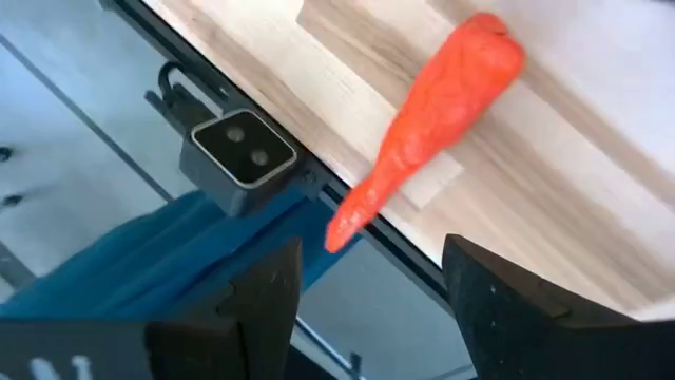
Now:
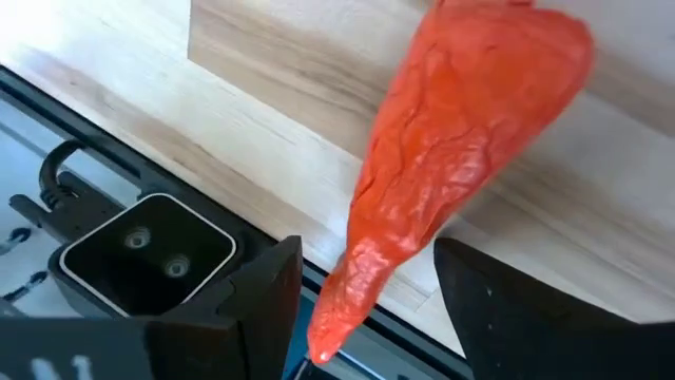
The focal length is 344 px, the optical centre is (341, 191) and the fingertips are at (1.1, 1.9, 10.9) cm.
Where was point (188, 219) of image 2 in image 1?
[266, 131]
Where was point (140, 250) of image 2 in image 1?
[237, 143]
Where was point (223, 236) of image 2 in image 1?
[288, 147]
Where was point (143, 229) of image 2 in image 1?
[239, 129]
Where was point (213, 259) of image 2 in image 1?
[281, 158]
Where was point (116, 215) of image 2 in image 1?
[218, 118]
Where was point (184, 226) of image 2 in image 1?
[263, 135]
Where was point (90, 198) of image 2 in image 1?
[194, 105]
